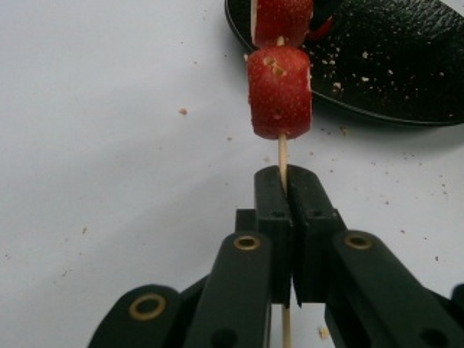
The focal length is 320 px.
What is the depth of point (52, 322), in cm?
11.1
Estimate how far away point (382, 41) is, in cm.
24.9
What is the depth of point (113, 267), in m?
0.125
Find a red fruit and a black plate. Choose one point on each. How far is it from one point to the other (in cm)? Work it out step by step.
Red fruit: at (277, 64), depth ≈ 9.0 cm
Black plate: at (411, 61), depth ≈ 23.6 cm
Gap in the image plane ≈ 12.7 cm
Depth gap = 23.6 − 9.0 = 14.6 cm
Distance = √(gap in the image plane² + depth gap²) = √(12.7² + 14.6²) = 19.4 cm
